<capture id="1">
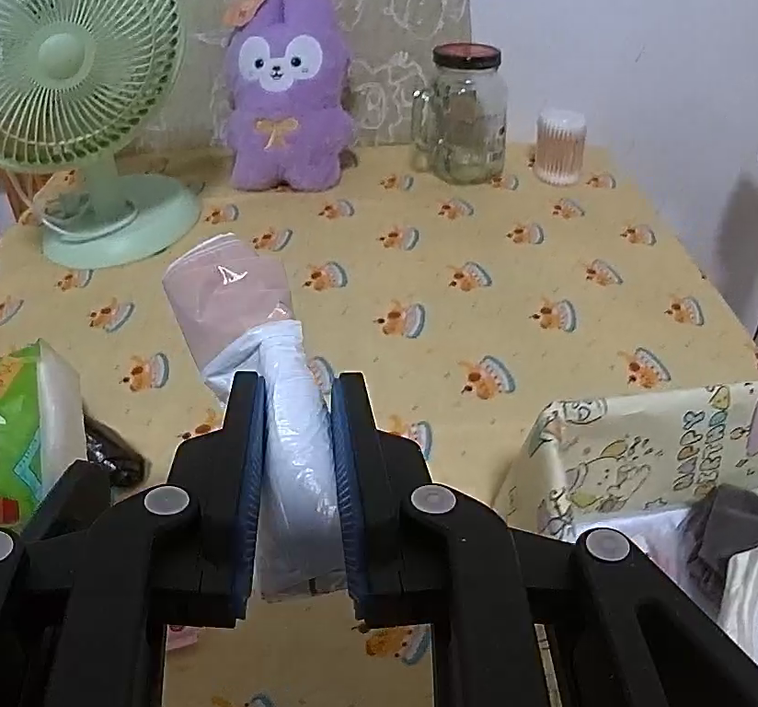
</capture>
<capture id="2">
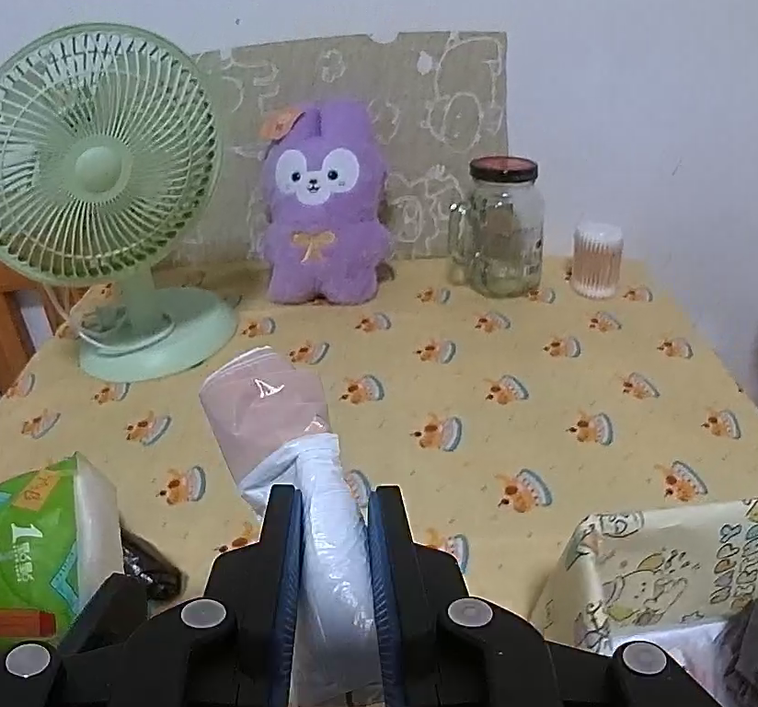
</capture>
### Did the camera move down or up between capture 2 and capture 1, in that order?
Down.

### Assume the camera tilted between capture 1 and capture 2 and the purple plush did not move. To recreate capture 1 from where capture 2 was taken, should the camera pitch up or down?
Down.

